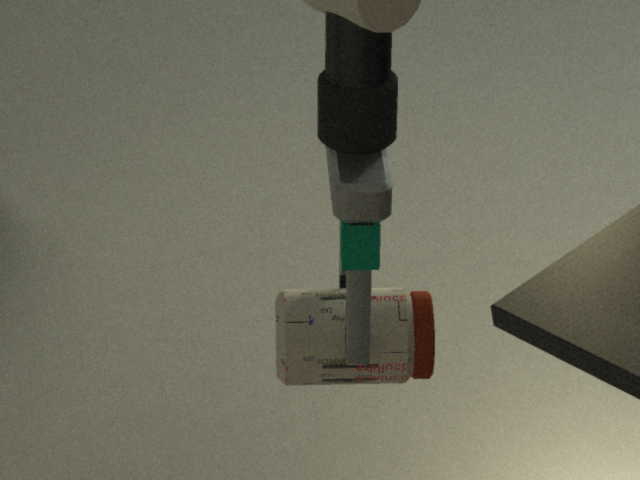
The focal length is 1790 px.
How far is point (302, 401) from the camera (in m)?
2.96
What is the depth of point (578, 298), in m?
1.85
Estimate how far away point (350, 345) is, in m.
1.27
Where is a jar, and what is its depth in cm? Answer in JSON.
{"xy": [323, 337], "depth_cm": 128.8}
